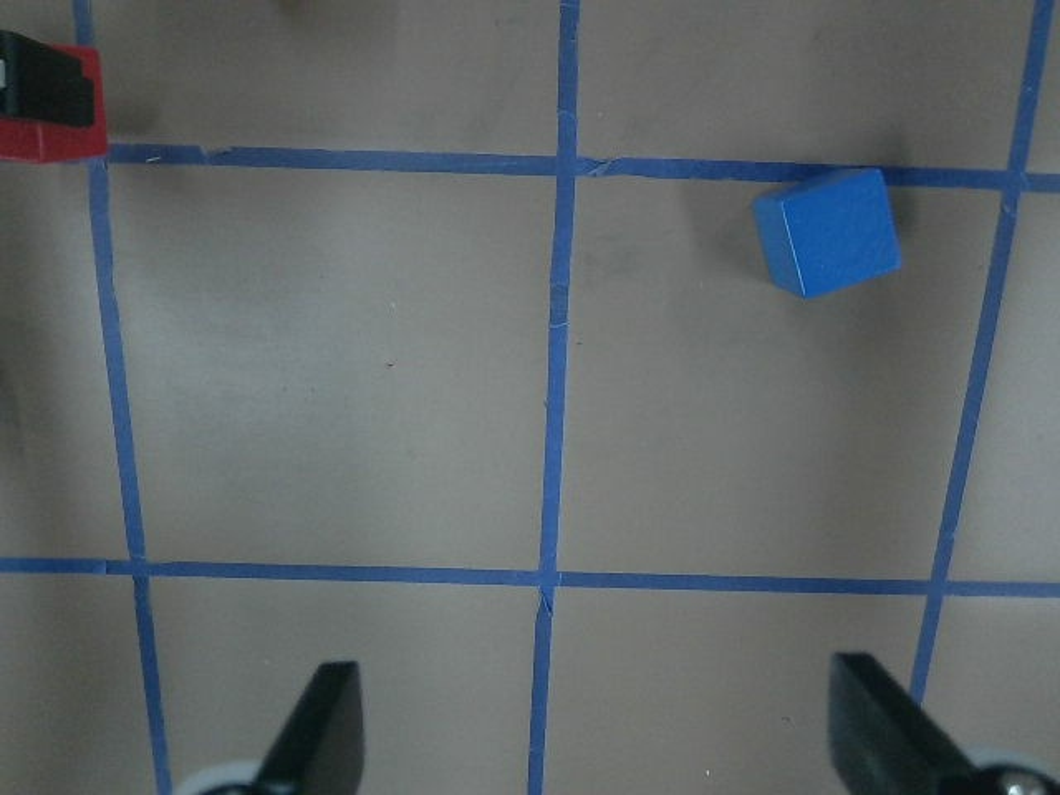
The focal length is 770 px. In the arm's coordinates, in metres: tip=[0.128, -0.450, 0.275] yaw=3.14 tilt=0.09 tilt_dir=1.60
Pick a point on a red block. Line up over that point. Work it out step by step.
Red block: at (27, 141)
Where the gripper would land: (553, 401)
Error right in the picture ≈ -0.240 m
Error up in the picture ≈ 0.141 m
Picture right, in the arm's axes = (cos(yaw), sin(yaw)) = (cos(3.14), sin(3.14)) = (-1.000, 0.002)
Picture up, in the arm's axes = (-sin(yaw), cos(yaw)) = (-0.002, -1.000)
Move = error right × picture right + error up × picture up = -0.240 × (-1.000, 0.002) + 0.141 × (-0.002, -1.000) = (0.240, -0.141) m
Goal = tip + move = (0.128, -0.450) + (0.240, -0.141) = (0.368, -0.591) m
Length of the move = √(0.240² + (-0.141)²) = 0.278 m
Lined up before the move (within 0.02 m)? 0.278 ≥ 0.02, so no
